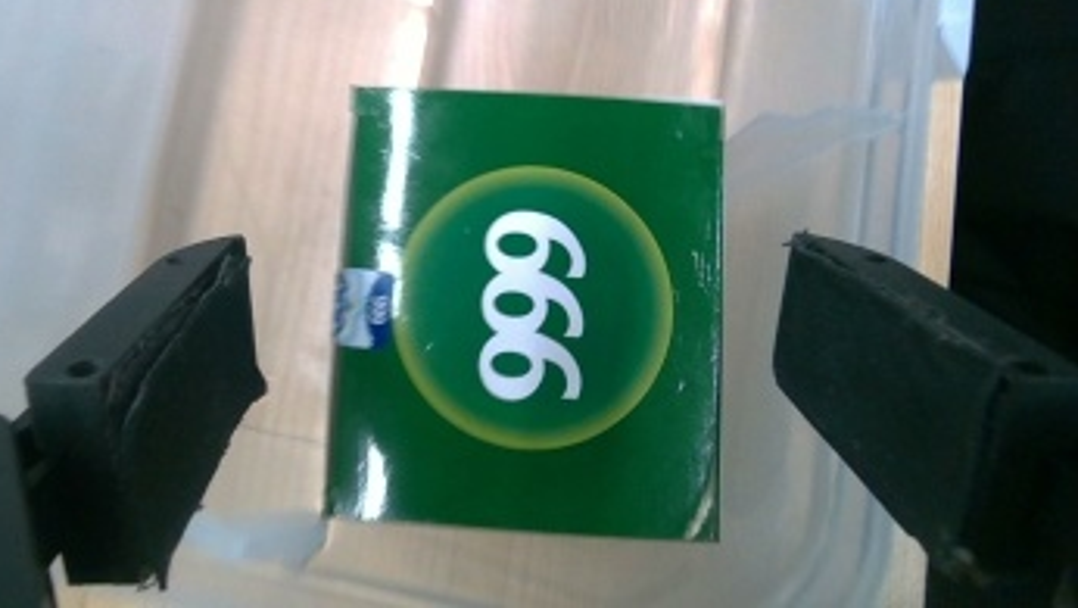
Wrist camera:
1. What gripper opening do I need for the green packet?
0.073m
